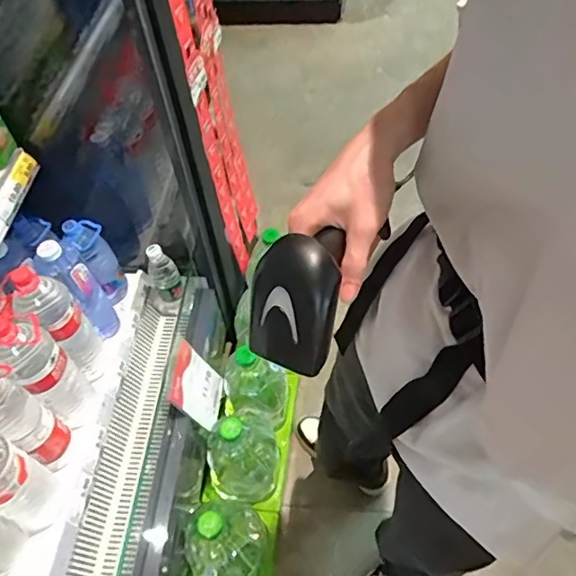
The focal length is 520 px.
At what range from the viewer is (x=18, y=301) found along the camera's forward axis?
94.7 centimetres

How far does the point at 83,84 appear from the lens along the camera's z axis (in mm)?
1215

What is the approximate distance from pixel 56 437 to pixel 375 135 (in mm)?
823

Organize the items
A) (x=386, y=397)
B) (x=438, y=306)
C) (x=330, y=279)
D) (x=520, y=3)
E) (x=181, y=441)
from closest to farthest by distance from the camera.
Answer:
(x=520, y=3)
(x=330, y=279)
(x=438, y=306)
(x=386, y=397)
(x=181, y=441)

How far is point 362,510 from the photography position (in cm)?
127.9

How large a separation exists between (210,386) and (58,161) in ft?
1.95

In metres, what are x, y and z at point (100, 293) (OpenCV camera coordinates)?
(-0.412, 0.013, 1.140)

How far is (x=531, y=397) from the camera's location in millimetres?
313

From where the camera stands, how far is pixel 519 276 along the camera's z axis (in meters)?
0.34

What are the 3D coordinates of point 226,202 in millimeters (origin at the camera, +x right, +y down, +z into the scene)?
(-161, -225, 1365)

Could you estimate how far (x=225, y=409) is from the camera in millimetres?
1280

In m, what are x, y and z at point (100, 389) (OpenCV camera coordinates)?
(-0.395, 0.214, 1.092)

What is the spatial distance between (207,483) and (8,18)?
1064mm

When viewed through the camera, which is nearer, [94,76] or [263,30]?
[94,76]

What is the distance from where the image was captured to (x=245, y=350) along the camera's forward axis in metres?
1.18

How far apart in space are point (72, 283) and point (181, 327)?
0.914 feet

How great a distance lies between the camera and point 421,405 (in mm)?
483

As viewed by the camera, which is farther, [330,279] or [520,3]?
[330,279]

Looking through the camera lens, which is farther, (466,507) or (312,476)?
(312,476)

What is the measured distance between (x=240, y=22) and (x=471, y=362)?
8.721ft

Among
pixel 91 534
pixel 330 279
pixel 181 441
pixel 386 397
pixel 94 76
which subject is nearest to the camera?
pixel 330 279

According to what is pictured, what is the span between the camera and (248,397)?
1404mm

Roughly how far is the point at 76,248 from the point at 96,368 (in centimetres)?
26.5
